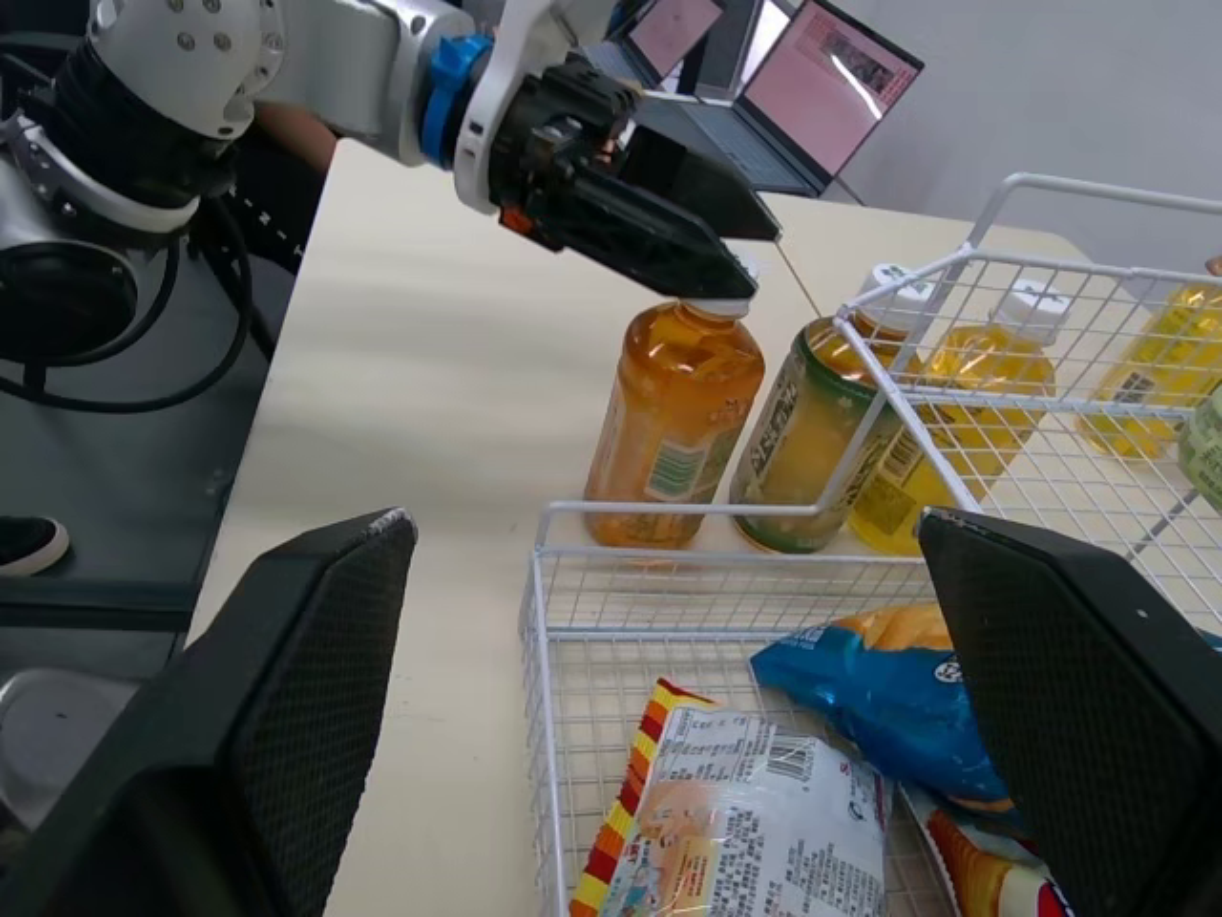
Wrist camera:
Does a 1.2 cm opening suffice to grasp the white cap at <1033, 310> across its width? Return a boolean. False
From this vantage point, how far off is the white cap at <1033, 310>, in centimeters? Around 31.0 cm.
